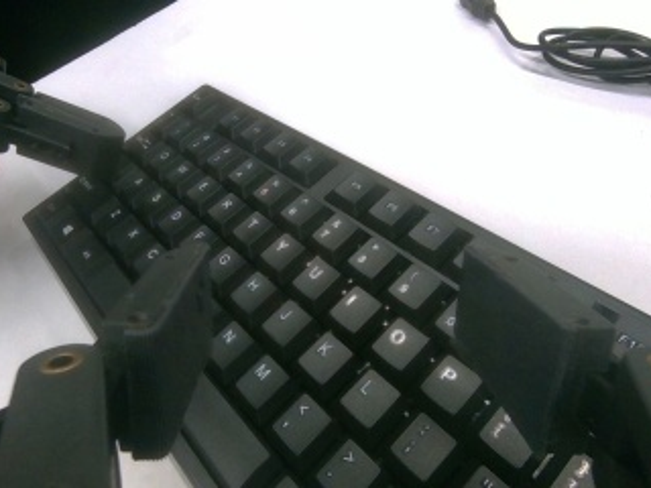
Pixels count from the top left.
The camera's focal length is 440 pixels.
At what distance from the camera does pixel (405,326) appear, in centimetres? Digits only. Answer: 14.2
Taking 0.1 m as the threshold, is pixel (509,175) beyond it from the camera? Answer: yes
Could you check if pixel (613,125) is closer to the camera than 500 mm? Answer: yes
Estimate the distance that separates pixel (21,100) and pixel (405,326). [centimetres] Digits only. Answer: 18.5
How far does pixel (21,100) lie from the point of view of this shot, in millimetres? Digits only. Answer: 183
